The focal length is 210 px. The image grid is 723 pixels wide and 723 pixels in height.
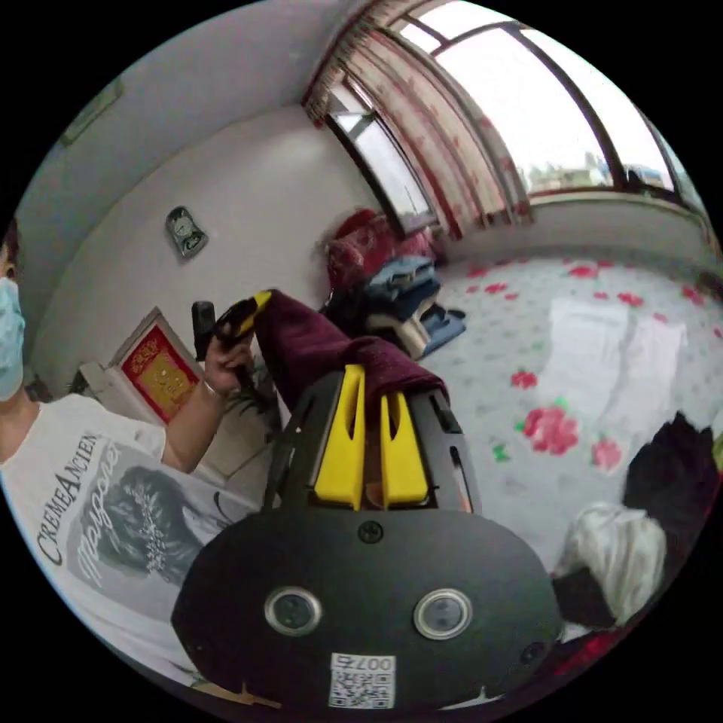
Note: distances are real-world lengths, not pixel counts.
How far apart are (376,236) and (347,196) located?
743mm

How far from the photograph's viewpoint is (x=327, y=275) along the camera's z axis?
7.268ft

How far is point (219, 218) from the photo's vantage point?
5.069ft

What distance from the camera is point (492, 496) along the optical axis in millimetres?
412

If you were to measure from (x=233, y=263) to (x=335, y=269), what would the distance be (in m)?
1.084

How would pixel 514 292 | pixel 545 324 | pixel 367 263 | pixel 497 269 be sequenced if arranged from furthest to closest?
pixel 367 263 → pixel 497 269 → pixel 514 292 → pixel 545 324

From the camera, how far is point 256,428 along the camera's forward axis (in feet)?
6.563

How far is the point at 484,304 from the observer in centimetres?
110.5

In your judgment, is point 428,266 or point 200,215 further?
point 200,215

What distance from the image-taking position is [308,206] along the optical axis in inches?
73.31

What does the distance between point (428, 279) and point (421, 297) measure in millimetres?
86

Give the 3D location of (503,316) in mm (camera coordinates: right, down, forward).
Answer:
(729, -274, 932)

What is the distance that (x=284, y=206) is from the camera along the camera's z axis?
1.771 metres

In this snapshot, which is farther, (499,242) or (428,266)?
(499,242)

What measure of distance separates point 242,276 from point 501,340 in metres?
2.291

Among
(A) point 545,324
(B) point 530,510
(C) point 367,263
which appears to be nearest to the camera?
(B) point 530,510

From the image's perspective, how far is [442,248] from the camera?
78.98 inches

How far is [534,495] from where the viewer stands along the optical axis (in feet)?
1.163

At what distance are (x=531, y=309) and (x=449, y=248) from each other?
1.480m

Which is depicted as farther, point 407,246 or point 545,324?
point 407,246

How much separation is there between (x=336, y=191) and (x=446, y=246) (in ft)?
4.570

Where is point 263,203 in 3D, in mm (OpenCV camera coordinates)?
(-1038, -1739, 1673)

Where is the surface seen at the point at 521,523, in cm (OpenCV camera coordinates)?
(36.7, 35.1, 32.5)
